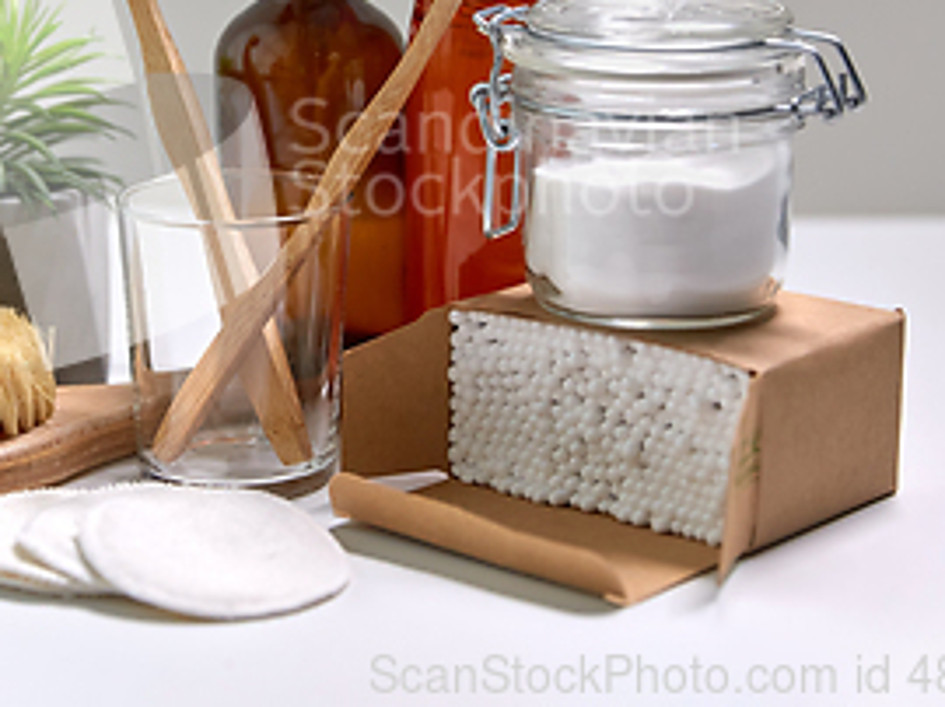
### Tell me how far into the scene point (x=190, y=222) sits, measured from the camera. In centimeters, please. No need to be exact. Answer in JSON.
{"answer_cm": 80}

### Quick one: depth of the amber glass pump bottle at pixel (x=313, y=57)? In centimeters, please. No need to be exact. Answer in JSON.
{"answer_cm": 85}

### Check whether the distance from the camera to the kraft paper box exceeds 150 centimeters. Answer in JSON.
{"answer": false}

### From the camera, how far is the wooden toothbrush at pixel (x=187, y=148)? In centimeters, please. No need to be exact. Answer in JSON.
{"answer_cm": 82}

